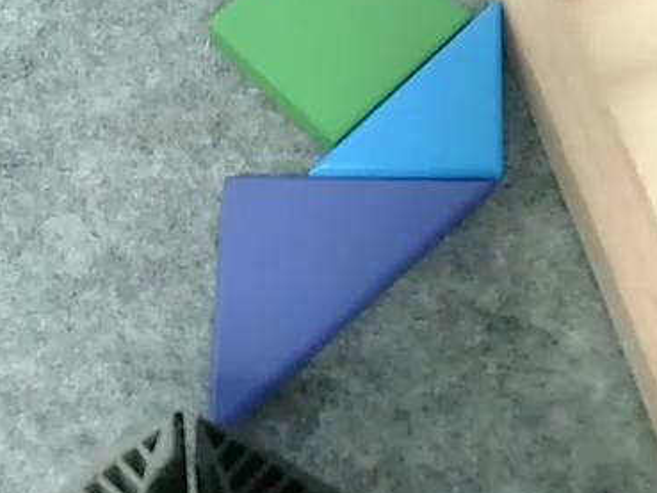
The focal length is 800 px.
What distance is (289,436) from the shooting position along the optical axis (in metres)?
0.139

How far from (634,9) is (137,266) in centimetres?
10.4

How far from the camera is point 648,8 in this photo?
0.158m

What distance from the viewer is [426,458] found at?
5.40 inches

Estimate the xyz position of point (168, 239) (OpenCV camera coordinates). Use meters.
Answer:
(-0.030, -0.001, 0.152)

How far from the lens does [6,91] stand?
16.5cm

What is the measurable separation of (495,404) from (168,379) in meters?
0.058

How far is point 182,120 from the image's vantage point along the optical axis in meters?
0.159

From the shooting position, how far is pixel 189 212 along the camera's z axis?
153 millimetres

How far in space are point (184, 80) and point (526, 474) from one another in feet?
0.322

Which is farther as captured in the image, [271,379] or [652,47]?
[652,47]

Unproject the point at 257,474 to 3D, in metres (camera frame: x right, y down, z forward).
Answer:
(-0.010, 0.032, 0.109)

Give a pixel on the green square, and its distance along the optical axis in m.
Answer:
(335,24), 0.154 m

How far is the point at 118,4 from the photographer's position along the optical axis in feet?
0.555

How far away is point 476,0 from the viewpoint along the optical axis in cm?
16.5

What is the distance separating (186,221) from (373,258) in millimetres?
38

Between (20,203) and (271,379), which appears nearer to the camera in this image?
(271,379)
